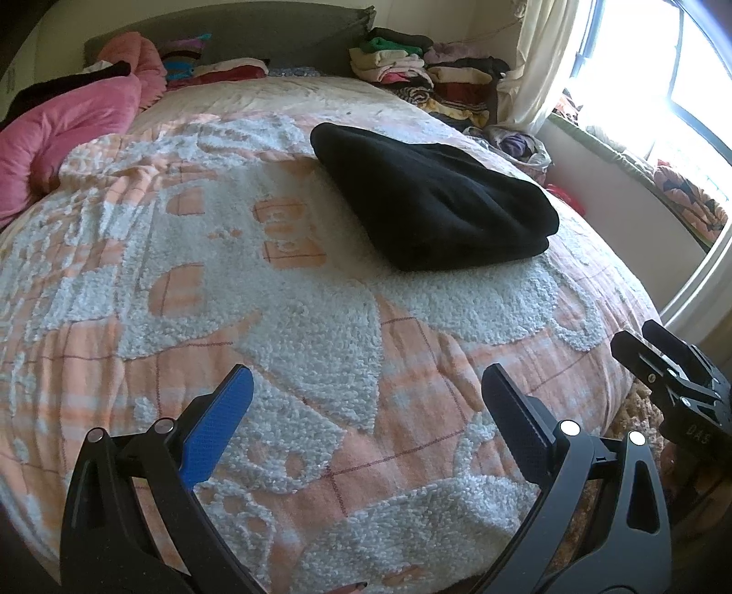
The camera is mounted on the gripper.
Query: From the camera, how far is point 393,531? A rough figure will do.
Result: 10 cm
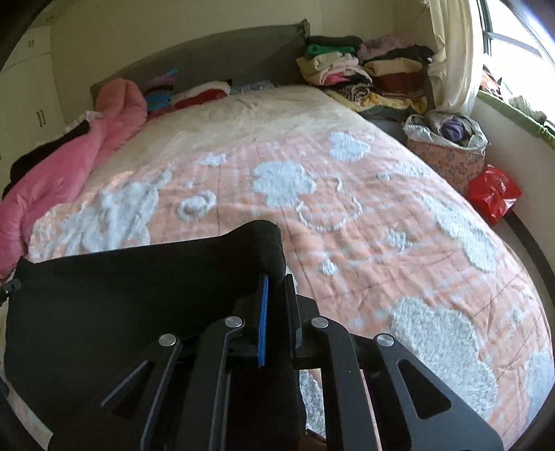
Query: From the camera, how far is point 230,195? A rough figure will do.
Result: 31 cm
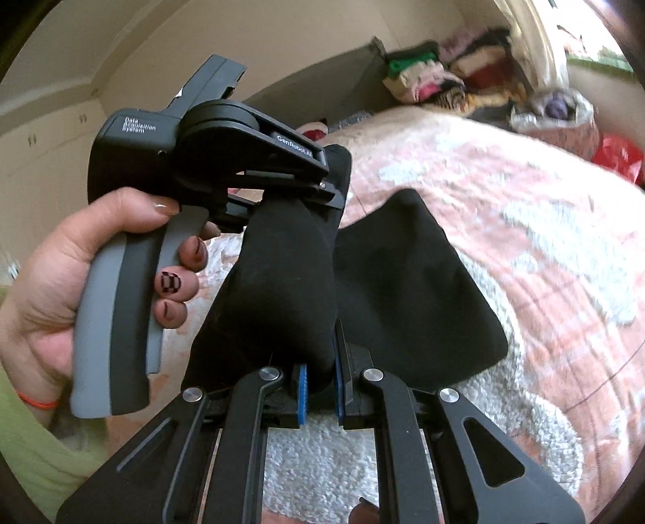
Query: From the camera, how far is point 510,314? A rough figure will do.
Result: 12 cm
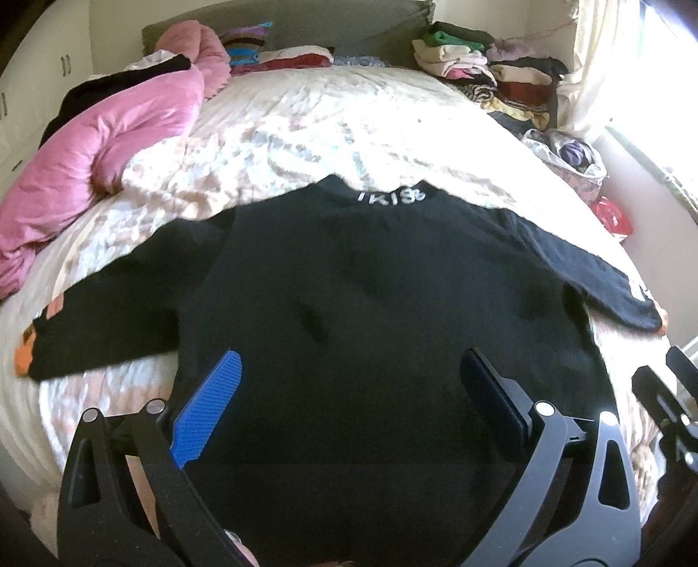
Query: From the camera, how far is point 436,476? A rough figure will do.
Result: 14 cm
